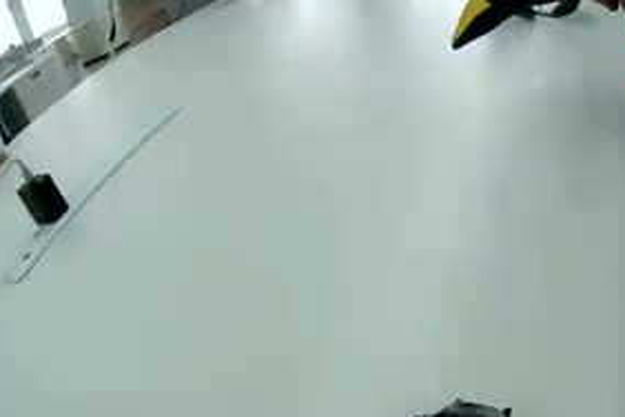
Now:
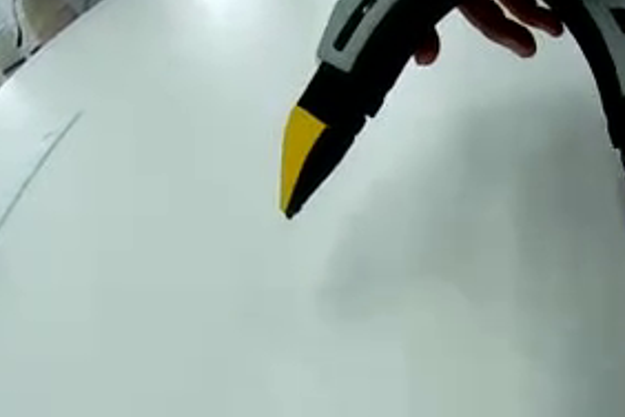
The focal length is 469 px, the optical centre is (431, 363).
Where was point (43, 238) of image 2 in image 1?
[132, 211]
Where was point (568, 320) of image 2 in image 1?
[598, 344]
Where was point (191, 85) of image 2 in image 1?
[286, 102]
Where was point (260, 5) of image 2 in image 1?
[353, 38]
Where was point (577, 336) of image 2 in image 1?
[604, 357]
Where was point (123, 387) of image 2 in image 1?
[197, 346]
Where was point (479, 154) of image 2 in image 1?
[539, 198]
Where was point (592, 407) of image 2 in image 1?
out of view
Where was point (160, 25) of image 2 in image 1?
[257, 41]
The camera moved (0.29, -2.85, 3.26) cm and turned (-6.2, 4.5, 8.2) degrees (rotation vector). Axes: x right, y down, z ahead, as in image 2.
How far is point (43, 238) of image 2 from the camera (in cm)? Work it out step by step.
Same point in image 1: (132, 211)
Lens distortion: too large to triangulate
Depth ~ 28.3 cm
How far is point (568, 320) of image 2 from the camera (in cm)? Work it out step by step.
Same point in image 1: (598, 344)
Lens distortion: too large to triangulate
Depth ~ 21.5 cm
